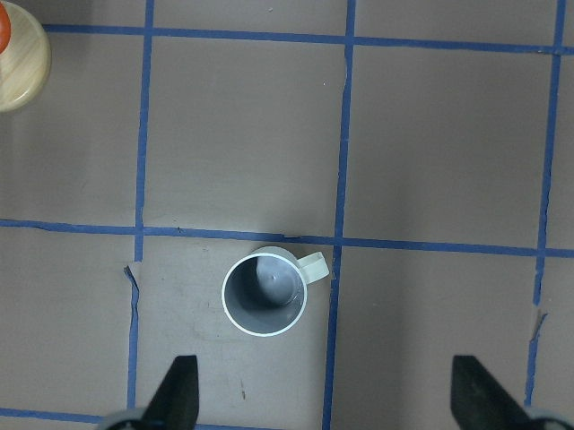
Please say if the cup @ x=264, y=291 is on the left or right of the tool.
From what I can see, left.
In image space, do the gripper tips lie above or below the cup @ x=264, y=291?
The gripper tips appear below the cup @ x=264, y=291 in the frame.
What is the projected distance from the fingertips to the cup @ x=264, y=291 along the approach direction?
It's 33.7 centimetres.
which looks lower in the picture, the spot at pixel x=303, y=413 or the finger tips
The spot at pixel x=303, y=413 is lower in the picture.
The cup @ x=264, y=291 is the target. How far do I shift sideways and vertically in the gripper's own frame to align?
It's 4.3 centimetres left and 7.0 centimetres down.
